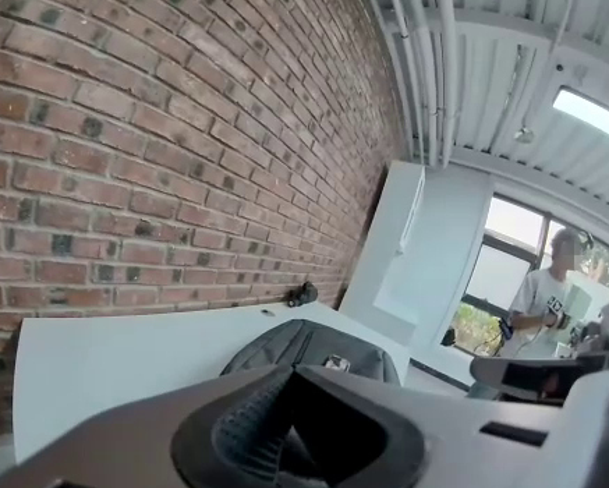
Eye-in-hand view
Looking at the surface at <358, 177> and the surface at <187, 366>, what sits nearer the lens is the surface at <187, 366>.
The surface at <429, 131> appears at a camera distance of 1.87 metres.
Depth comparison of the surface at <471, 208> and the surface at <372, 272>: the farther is the surface at <471, 208>.
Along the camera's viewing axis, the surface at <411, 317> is 1.59 metres out.
